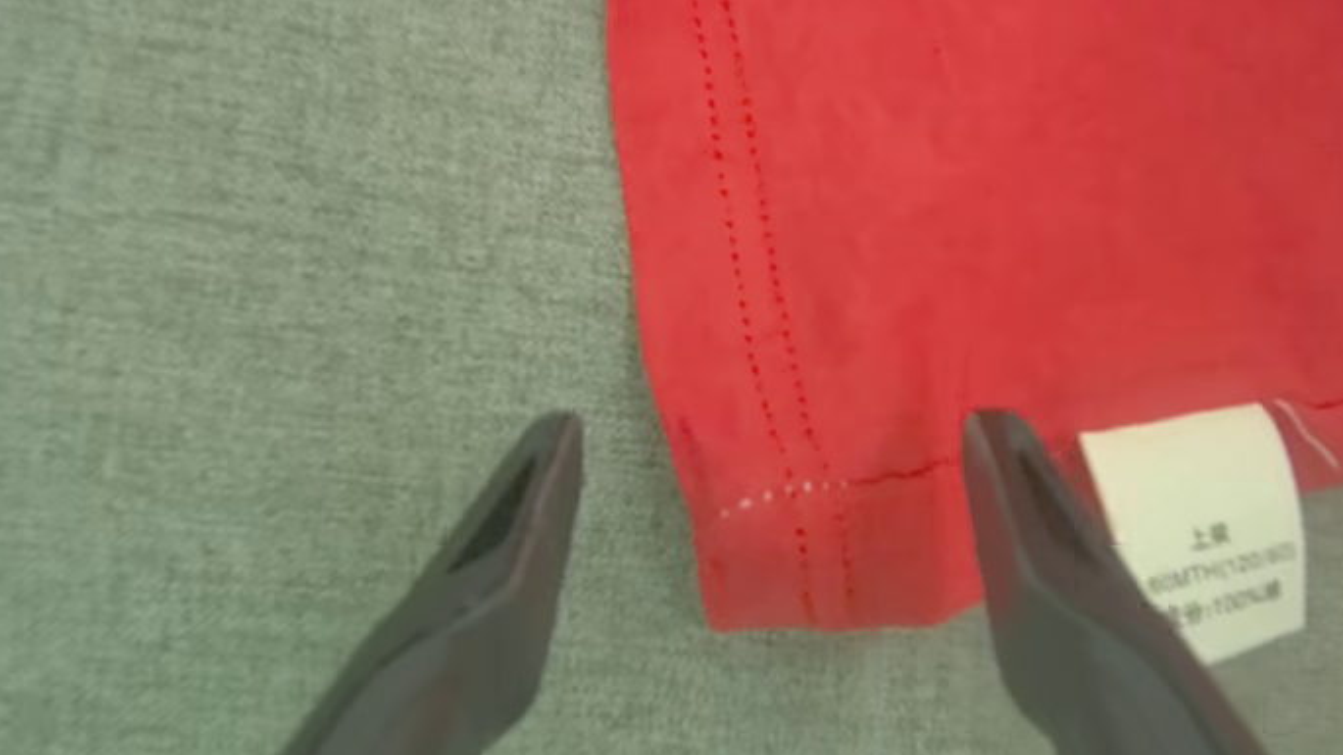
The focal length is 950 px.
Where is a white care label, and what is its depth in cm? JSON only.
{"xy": [1193, 473], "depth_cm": 12.3}
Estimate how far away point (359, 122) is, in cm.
11.3
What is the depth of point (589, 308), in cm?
12.0
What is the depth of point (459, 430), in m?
0.114
